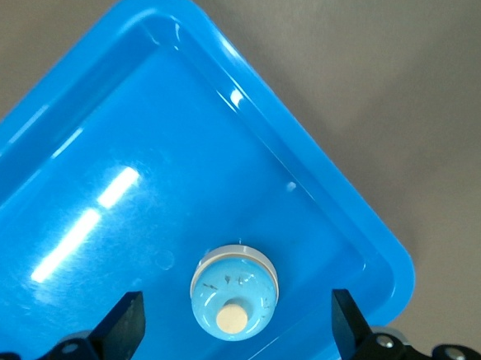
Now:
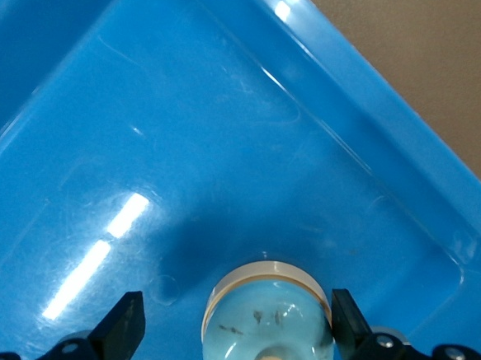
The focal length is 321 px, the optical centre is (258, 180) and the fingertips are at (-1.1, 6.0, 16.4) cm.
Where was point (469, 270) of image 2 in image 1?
[368, 261]
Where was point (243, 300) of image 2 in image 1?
[219, 268]
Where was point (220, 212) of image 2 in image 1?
[206, 210]
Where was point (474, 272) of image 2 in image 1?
[371, 262]
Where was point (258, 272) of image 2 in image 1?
[232, 252]
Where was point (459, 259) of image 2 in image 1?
[363, 253]
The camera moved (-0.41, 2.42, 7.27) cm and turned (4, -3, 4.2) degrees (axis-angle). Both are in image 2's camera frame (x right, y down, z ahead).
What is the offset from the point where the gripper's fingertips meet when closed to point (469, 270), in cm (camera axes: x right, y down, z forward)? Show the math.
Match in image 1: (368, 261)
Lens distortion: small
Without the rotation = (368, 261) rotated by (-4, 3, -4.2) degrees = (396, 278)
Parallax in x = 396 - 469 = -73 px
Pixels from centre = 396 - 258 = 138 px
Depth = (focal length * move right - pixels from centre * move ahead) / parallax = (321 * (-0.41) - 138 * 7.27) / (-73) = (-131.61 - 1003.26) / (-73) = -1134.87 / (-73) = 15.5 cm
Right of the camera = (x - centre x) * depth / focal length = (469 - 258) * 15.5 / 321 = 10.2 cm
Down from the camera = (y - centre y) * depth / focal length = (270 - 180) * 15.5 / 321 = 4.3 cm
Offset = (right, down, depth) - fingertips = (10.2, 4.3, 15.5) - (-1.1, 6.0, 16.4) = (11.3, -1.7, -0.9) cm
Between the fingers? no
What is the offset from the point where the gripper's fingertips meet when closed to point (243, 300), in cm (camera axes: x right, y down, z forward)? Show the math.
Match in image 1: (219, 268)
Lens distortion: small
Without the rotation = (219, 268) rotated by (-4, 3, -4.2) degrees = (243, 294)
Parallax in y = 294 - 300 = -6 px, too small to triangulate
Depth by eye ~ 13.7 cm
Right of the camera = (x - centre x) * depth / focal length = (243 - 258) * 13.7 / 321 = -0.6 cm
Down from the camera = (y - centre y) * depth / focal length = (300 - 180) * 13.7 / 321 = 5.1 cm
Offset = (right, down, depth) - fingertips = (-0.6, 5.1, 13.7) - (-1.1, 6.0, 16.4) = (0.5, -0.9, -2.7) cm
Between the fingers? maybe
